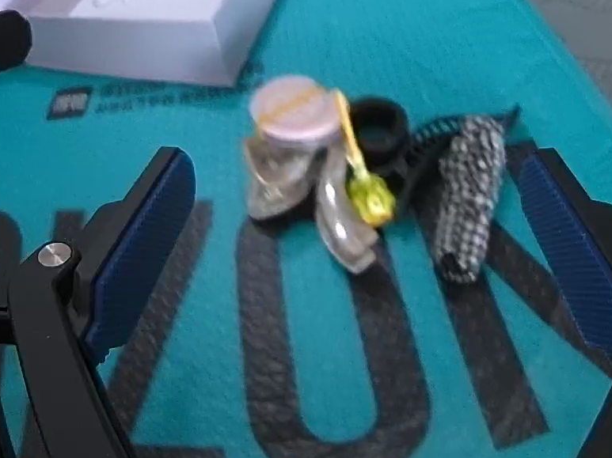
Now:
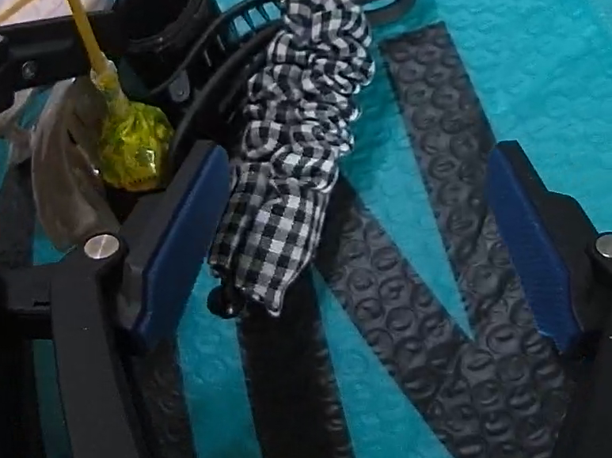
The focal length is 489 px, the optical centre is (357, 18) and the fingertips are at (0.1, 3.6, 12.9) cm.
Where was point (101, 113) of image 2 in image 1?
[349, 178]
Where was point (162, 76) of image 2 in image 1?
[381, 162]
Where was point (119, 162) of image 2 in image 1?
[364, 208]
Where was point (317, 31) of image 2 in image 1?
[482, 138]
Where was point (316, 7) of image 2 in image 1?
[480, 125]
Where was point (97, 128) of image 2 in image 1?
[346, 186]
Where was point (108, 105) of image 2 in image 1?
[356, 175]
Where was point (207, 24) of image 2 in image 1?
[408, 133]
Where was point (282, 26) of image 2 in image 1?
[457, 135]
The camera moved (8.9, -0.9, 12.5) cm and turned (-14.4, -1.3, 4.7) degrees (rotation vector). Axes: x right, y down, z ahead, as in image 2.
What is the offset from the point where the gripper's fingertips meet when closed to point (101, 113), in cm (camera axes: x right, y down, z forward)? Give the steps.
Match in image 1: (349, 178)
Lens distortion: too large to triangulate
Depth by eye ≈ 13.7 cm
Right of the camera ≈ -8.1 cm
Down from the camera ≈ 3.0 cm
Offset = (right, down, depth) - fingertips = (-8.1, 3.0, 13.7) - (0.1, 3.6, 12.9) = (-8.2, -0.6, 0.8) cm
Would the fingertips close on that exact spot? no
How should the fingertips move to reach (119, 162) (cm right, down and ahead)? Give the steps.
Match in image 1: (364, 208)
Lens distortion: too large to triangulate
Depth by eye ≈ 12.9 cm
Right of the camera ≈ -7.1 cm
Down from the camera ≈ 4.3 cm
Offset = (right, down, depth) - fingertips = (-7.1, 4.3, 12.9) - (0.1, 3.6, 12.9) = (-7.2, 0.7, 0.0) cm
Would the fingertips close on that exact spot? no
